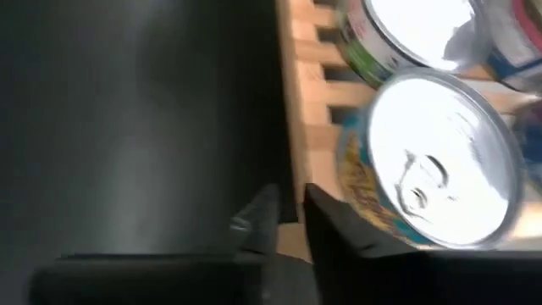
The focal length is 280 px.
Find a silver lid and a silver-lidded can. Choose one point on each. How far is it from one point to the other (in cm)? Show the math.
Silver lid: pixel (445, 153), depth ≈ 12.7 cm
Silver-lidded can: pixel (415, 33), depth ≈ 14.3 cm
Difference across the image ≈ 6.3 cm
Depth difference = 14.3 - 12.7 = 1.6 cm
Total distance = sqrt(difference across the image^2 + depth difference^2) = sqrt(6.3^2 + 1.6^2) = 6.5 cm
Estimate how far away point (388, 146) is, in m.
0.121
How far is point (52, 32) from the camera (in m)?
0.291
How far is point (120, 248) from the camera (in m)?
0.255
